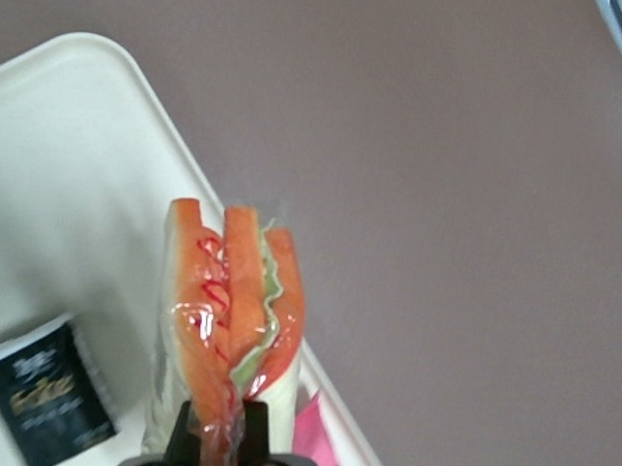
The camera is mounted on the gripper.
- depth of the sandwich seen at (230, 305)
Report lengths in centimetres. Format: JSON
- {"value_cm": 16.1}
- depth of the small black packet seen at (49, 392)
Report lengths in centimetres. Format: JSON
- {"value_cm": 29.2}
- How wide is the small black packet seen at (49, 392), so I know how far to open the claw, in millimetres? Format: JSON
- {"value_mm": 49}
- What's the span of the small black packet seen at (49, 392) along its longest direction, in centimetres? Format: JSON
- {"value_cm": 7.2}
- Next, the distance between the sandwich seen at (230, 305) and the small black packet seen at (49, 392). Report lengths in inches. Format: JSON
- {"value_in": 7.1}
